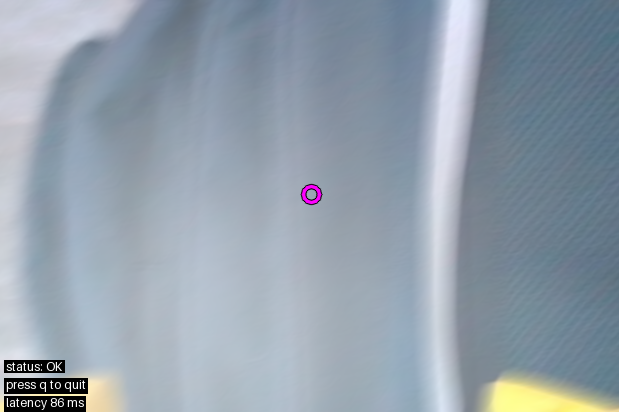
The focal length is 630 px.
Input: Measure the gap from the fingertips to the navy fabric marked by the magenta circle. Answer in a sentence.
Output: Measured at the fingertips, my distance to the navy fabric marked by the magenta circle is 8.4 cm.
